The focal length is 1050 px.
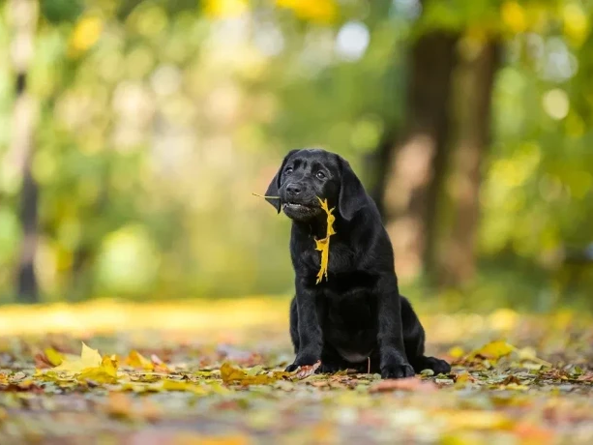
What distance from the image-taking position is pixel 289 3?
59.9 ft

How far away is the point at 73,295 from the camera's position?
24203 millimetres

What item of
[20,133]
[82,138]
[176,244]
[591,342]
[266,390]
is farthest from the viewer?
[176,244]

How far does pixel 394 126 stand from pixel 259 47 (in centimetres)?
1017

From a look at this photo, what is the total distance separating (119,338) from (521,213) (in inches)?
679

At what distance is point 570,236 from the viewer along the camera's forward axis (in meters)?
25.1

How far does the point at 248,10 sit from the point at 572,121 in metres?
7.33

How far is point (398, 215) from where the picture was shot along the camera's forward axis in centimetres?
2120

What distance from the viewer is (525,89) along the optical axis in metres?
26.0

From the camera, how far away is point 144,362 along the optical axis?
7445 mm

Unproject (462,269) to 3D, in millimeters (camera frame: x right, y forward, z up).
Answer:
(3081, 19422, -869)

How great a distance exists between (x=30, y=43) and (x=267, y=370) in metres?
14.4

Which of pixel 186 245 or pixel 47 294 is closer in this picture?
pixel 47 294

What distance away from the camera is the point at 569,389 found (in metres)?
5.77

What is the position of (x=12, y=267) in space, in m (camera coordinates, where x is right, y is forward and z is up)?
(-7.48, 27.59, -1.18)

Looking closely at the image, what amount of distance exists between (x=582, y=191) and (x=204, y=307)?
811 cm

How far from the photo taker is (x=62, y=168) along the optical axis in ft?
87.5

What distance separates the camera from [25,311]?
16750 mm

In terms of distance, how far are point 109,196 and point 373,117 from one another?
28.2 ft

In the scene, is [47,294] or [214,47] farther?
[214,47]

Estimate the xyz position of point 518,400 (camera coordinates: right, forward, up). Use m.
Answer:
(1.05, 4.93, -0.83)

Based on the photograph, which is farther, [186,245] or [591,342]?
[186,245]

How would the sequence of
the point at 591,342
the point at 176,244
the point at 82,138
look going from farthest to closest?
the point at 176,244
the point at 82,138
the point at 591,342
